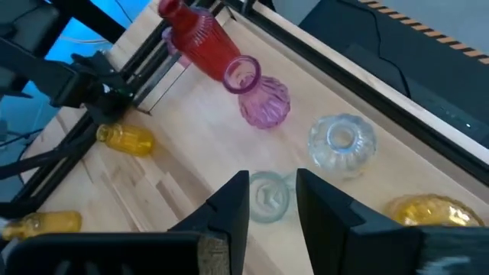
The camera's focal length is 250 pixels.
Before grasping the ribbed red bottle, should you move the gripper right?
nope
Is the fingertip distance to the pink vase located at <263, 98> shorter than 8 cm?
nope
8.3 cm forward along the gripper axis — would that still leave it short of the ribbed red bottle?
yep
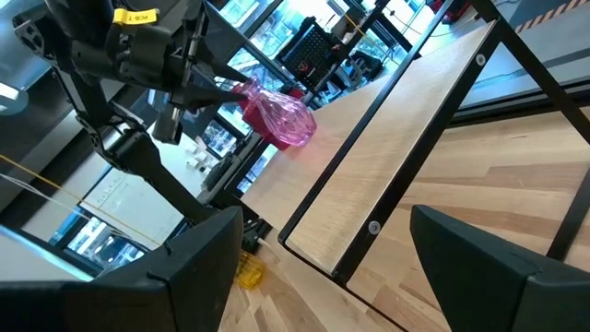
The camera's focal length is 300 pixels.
Before grasping the black frame rail located at <502, 35>, should you move the gripper right?
yep
6.9 cm forward along the gripper axis — would that still leave it short of the black frame rail located at <502, 35>?
yep
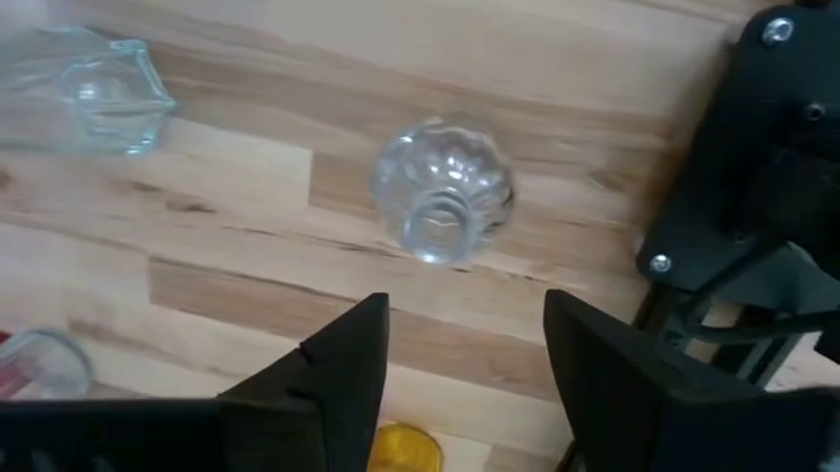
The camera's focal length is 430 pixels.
Before grasping the yellow vase, should you move the gripper right?
nope
22 cm forward along the gripper axis — would that still leave it short of the yellow vase?
nope
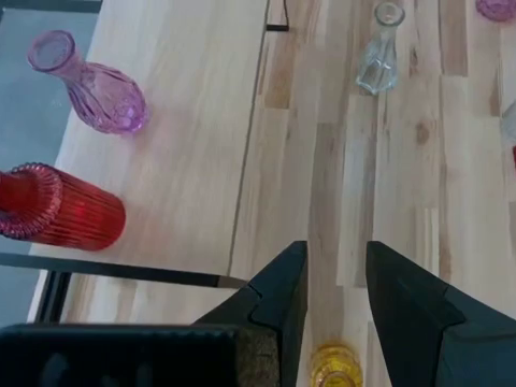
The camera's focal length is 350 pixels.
Before grasping the purple vase located at <105, 95>, should you move the gripper right?
nope
10 cm forward along the gripper axis — would that still leave it short of the purple vase located at <105, 95>?
yep
